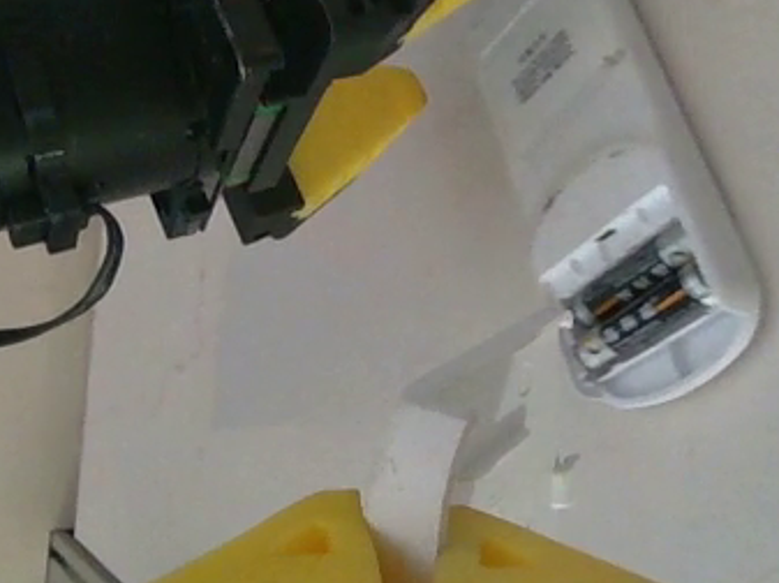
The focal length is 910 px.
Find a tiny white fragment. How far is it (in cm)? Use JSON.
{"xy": [558, 482], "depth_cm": 26.4}
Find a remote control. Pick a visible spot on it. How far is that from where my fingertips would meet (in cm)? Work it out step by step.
Where the fingertips would meet: at (415, 551), depth ≈ 9.4 cm
Remote control: at (620, 195), depth ≈ 23.1 cm
Ahead = object depth - fingertip depth = 23.1 - 9.4 = 13.7 cm
Right of the fingertips ≈ 5.4 cm
Down from the fingertips ≈ -4.2 cm
Total distance = √(ahead² + right² + down²) = √(13.7² + 5.4² + (-4.2)²) = 15.3 cm
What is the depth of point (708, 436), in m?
0.22
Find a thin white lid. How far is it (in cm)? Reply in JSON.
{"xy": [451, 438], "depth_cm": 8.2}
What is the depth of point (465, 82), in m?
0.32
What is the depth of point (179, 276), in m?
0.53
